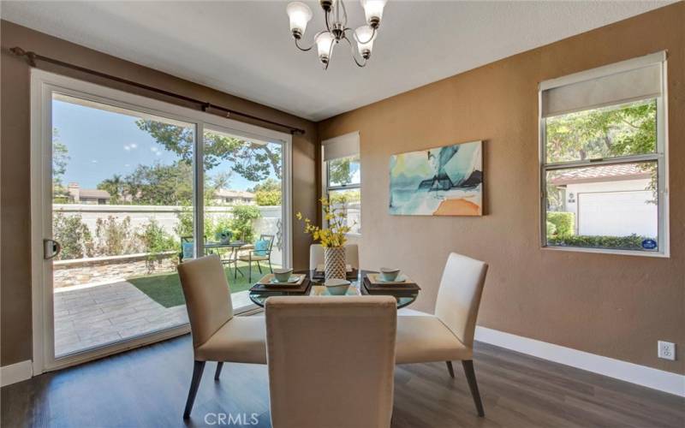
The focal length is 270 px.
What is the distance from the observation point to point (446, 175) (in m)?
2.85

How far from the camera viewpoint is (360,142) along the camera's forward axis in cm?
366

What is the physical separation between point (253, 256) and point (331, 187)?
4.88 ft

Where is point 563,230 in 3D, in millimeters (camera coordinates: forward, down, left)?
(2299, 140, -1860)

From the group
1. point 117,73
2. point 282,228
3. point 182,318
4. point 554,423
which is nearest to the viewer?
point 554,423

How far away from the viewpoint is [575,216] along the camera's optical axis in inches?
88.7

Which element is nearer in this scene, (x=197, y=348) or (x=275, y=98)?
(x=197, y=348)

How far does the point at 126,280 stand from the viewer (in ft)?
8.51

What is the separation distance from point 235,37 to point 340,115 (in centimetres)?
192

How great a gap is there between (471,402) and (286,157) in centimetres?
334

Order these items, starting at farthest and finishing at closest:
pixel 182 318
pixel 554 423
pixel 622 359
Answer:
pixel 182 318 → pixel 622 359 → pixel 554 423

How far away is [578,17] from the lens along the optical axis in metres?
1.96

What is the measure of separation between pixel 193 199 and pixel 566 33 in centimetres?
370

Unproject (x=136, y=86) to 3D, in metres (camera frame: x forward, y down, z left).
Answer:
(2.53, -1.18, 1.91)

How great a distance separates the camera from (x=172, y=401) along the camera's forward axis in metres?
1.82

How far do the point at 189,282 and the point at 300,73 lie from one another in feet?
7.16

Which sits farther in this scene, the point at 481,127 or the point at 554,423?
the point at 481,127

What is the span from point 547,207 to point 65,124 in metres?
4.14

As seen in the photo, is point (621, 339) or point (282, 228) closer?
point (621, 339)

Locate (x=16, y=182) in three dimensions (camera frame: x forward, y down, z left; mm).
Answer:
(2020, -231, 2405)

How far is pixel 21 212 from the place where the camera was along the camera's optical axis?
204 cm

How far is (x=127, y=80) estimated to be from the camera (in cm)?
248

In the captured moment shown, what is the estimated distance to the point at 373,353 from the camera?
1.01 metres
